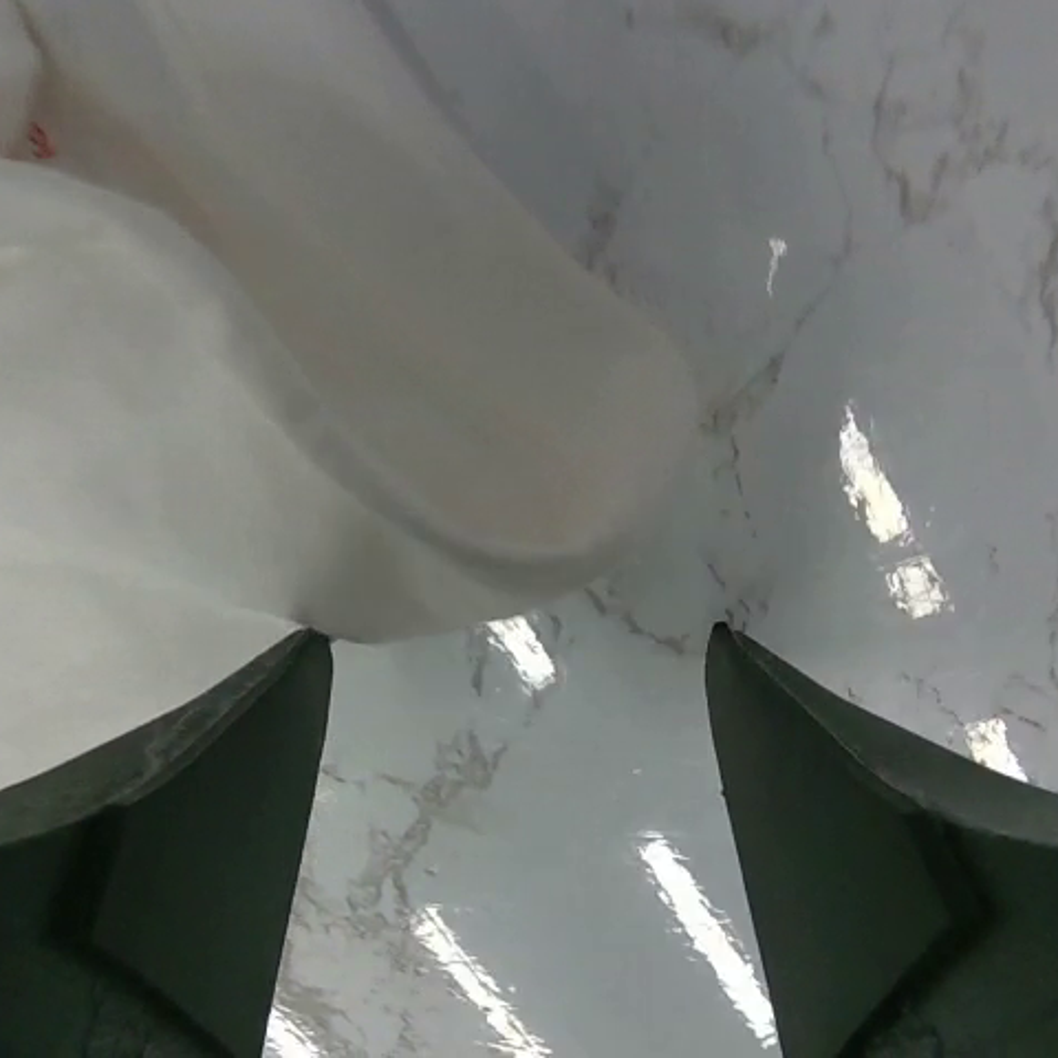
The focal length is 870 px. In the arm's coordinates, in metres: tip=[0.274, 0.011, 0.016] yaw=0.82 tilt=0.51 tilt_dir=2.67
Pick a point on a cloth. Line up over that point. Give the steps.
Cloth: at (267, 375)
Going straight down, the gripper lands at: (523, 627)
Offset right in the picture: about -0.040 m
Offset up in the picture: about 0.047 m
Picture right, in the arm's axes = (cos(yaw), sin(yaw)) = (cos(0.82), sin(0.82)) = (0.682, 0.731)
Picture up, in the arm's axes = (-sin(yaw), cos(yaw)) = (-0.731, 0.682)
Move = offset right * picture right + offset up * picture up = -0.040 * (0.682, 0.731) + 0.047 * (-0.731, 0.682) = (-0.062, 0.003) m
New position = tip + move = (0.274, 0.011) + (-0.062, 0.003) = (0.212, 0.014) m
Distance to move = sqrt((-0.062)^2 + 0.003^2) = 0.062 m
Already lined up (within 0.02 m)? 0.062 >= 0.02, so no
